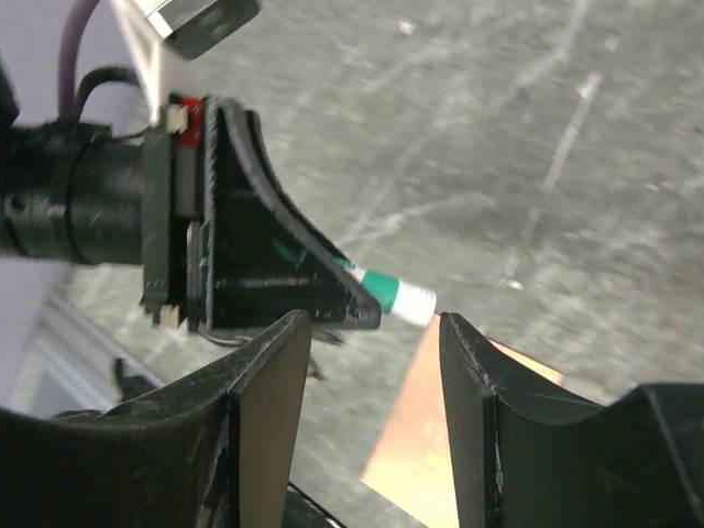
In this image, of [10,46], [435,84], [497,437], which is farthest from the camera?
[10,46]

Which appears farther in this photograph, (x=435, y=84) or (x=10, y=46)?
(x=10, y=46)

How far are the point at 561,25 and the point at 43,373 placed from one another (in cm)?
71.7

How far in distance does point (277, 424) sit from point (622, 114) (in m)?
0.35

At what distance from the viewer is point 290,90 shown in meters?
0.50

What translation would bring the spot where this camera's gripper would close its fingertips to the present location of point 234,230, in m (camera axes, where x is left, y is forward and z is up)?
(0.058, 0.062, 0.033)

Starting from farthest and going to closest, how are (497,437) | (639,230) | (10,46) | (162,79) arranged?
(10,46), (639,230), (162,79), (497,437)

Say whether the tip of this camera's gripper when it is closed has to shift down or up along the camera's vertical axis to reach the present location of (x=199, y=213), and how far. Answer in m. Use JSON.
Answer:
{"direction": "up", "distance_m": 0.039}

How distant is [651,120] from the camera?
1.090ft

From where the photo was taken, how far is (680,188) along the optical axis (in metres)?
0.32

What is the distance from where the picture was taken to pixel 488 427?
0.07 metres

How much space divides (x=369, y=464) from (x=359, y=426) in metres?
0.03

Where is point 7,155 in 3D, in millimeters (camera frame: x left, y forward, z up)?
(139, 204, 44)

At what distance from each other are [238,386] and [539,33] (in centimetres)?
40.1

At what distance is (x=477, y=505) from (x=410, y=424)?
1.088 feet

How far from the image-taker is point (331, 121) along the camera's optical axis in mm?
472

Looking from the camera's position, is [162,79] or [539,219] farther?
[539,219]

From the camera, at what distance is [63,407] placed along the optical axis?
24.62 inches

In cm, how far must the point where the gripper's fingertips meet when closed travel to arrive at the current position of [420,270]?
26.7

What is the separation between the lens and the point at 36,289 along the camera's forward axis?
0.65 meters

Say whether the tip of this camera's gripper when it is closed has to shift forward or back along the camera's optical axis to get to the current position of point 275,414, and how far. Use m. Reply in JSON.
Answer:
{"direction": "back", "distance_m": 0.041}

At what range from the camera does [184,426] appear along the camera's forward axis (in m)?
0.07

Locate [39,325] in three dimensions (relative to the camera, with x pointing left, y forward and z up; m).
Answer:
(0.412, 0.665, -0.081)

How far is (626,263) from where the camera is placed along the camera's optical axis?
332 millimetres

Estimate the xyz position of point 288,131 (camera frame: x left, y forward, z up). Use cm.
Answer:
(6.4, 49.6, 13.6)

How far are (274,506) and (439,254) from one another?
317mm
